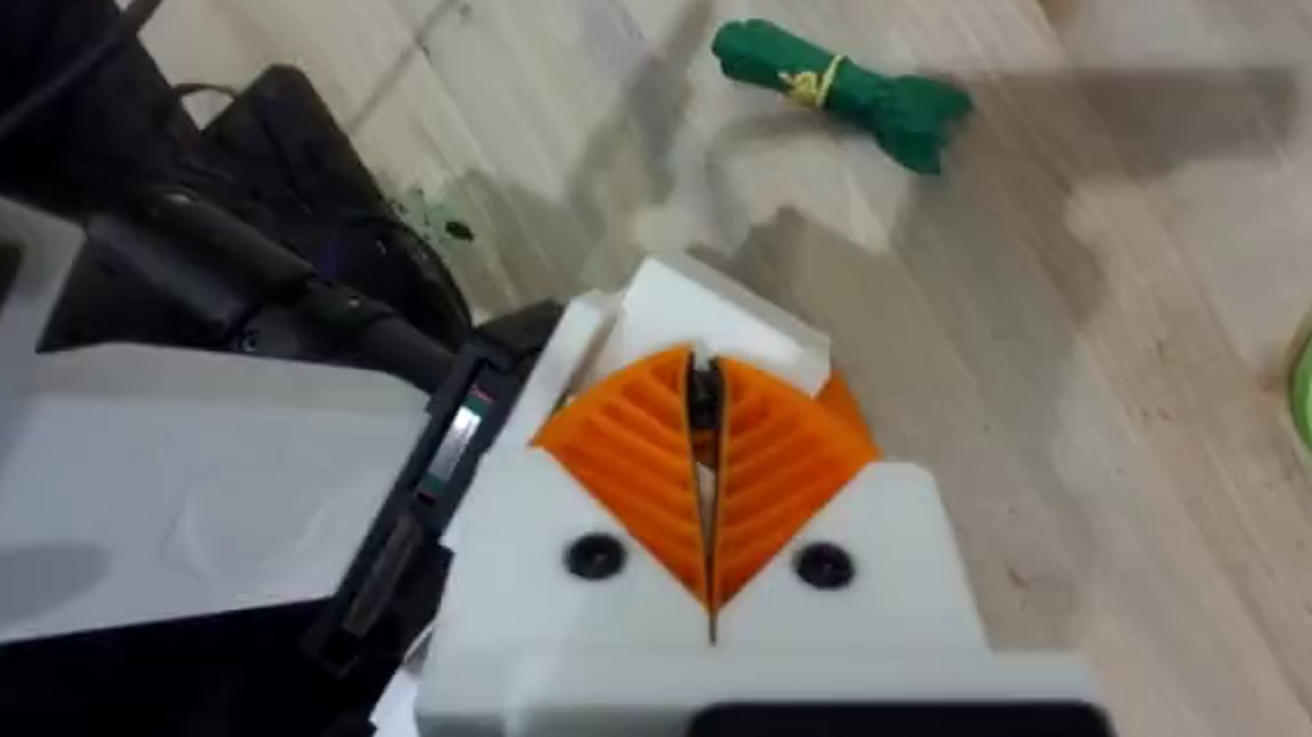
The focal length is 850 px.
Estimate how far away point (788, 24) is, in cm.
34.5
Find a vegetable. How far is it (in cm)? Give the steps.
Location: (841, 88)
Endpoints: (729, 22), (951, 136)
Apparent size = √((951 − 729)² + (136 − 22)²) = 250 px
Actual size ≈ 9.7 cm
Distance from the camera = focal length × actual size ÷ apparent size = 850 × 9.7 ÷ 250 = 33.0 cm
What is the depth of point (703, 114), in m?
0.363
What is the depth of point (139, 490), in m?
0.170
